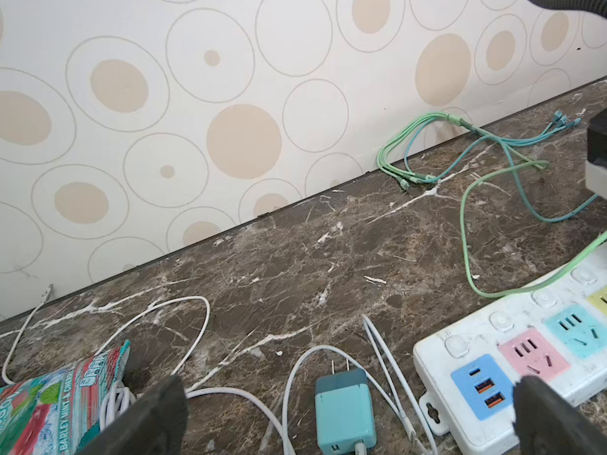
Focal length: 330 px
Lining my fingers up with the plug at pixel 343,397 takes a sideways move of 3 millimetres to the left.
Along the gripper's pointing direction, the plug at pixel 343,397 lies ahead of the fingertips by 100 millimetres.
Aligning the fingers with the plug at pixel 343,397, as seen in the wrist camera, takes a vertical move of 143 millimetres down.
